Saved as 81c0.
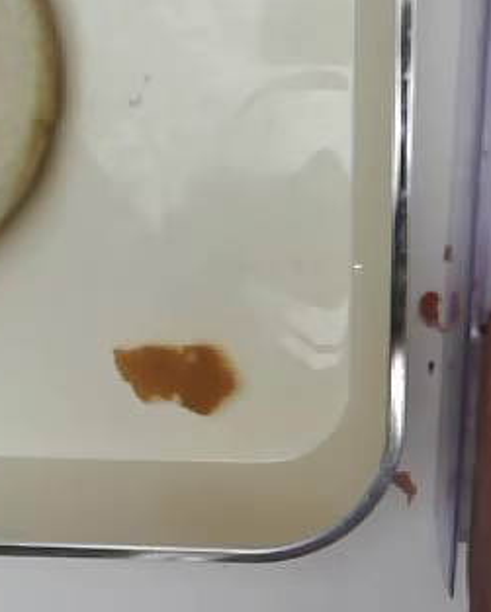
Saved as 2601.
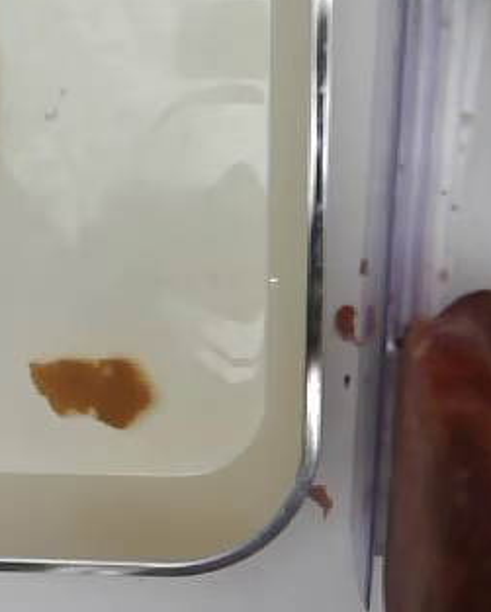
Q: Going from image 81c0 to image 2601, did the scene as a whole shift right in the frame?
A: No.
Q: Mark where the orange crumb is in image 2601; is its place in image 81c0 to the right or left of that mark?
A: Right.
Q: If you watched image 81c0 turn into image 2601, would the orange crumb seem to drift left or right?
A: Left.
